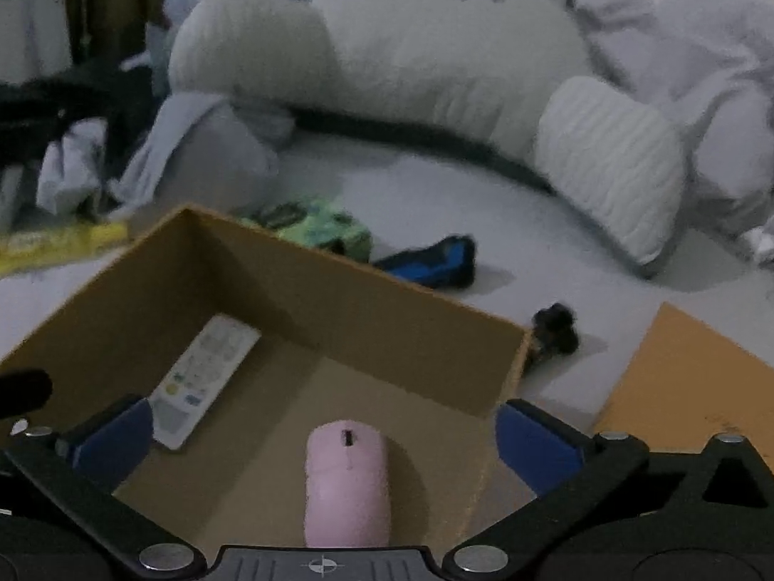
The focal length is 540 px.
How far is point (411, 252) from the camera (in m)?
0.537
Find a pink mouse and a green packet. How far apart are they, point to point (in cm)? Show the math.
Pink mouse: pixel (347, 484), depth ~ 33.6 cm
Green packet: pixel (312, 219), depth ~ 54.6 cm
Difference across the image ~ 19.6 cm
Depth difference = 54.6 - 33.6 = 21.0 cm
Distance = sqrt(difference across the image**2 + depth difference**2) = sqrt(19.6**2 + 21.0**2) = 28.7 cm
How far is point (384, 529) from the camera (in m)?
0.324
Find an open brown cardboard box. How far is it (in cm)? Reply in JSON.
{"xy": [373, 295], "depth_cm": 38.6}
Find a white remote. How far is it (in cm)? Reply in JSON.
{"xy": [206, 379], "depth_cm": 41.5}
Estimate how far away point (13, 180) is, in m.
0.590
